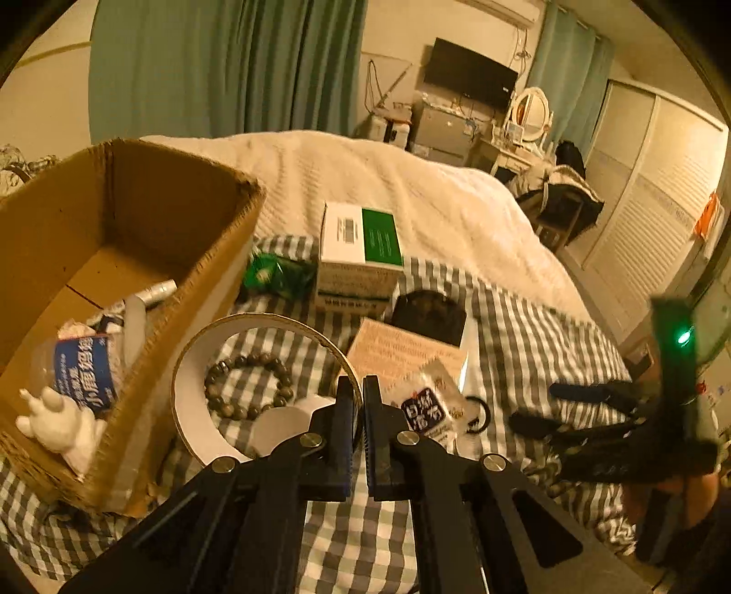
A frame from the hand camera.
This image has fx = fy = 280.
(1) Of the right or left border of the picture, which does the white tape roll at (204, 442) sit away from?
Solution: right
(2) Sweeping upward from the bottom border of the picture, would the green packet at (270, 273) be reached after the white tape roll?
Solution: yes
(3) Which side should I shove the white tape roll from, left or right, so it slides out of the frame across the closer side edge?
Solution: right
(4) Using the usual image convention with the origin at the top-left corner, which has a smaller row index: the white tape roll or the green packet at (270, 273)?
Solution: the green packet
